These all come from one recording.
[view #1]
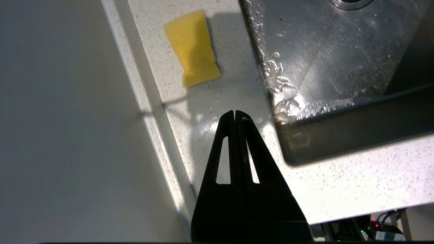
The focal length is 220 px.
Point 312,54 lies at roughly 0.50m from the camera.
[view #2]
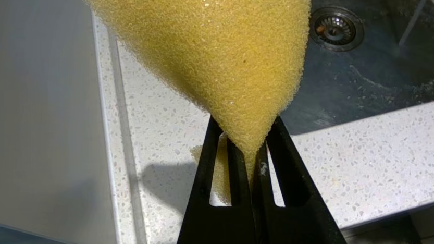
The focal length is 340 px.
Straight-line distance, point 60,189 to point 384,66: 0.64m.
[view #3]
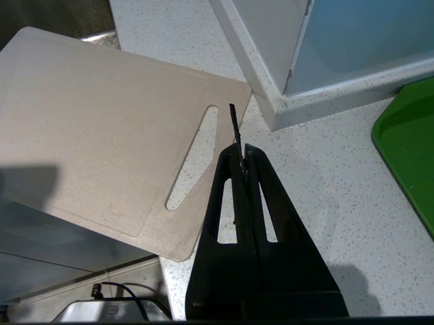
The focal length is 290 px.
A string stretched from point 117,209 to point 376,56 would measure 0.33m.
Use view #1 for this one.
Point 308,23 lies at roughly 0.49m from the camera.
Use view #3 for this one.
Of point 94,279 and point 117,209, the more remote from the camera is point 94,279.
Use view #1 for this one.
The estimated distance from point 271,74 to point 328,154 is 0.26m.
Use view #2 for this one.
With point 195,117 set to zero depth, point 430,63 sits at 0.29m.
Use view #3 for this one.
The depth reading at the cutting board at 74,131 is 0.36m.
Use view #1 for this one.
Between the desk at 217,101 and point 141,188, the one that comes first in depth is point 141,188.
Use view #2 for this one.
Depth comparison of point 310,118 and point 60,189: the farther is point 310,118.
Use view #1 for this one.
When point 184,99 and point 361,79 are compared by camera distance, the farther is point 361,79.
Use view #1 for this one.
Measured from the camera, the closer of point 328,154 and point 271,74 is point 328,154.
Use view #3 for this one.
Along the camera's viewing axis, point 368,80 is 0.35m out.
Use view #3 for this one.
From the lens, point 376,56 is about 0.32m away.
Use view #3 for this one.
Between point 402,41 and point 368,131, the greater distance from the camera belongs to point 368,131.
